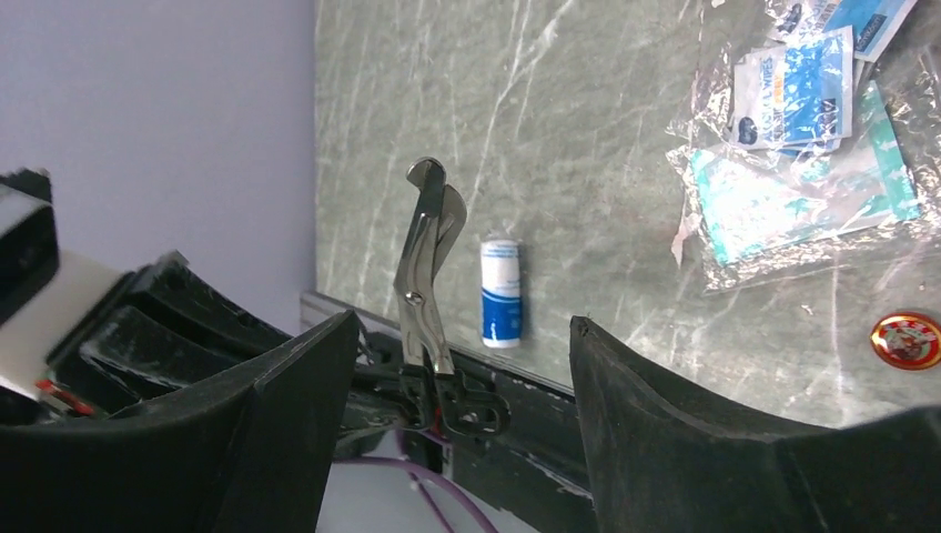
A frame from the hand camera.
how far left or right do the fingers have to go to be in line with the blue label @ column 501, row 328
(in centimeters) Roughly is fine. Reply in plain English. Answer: Seen from the wrist camera, the blue label @ column 501, row 328 is offset from the fingertips by 2 centimeters right.
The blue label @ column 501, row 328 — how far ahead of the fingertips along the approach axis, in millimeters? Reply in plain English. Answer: Measured along the approach axis, the fingertips are short of the blue label @ column 501, row 328 by 123 millimeters.
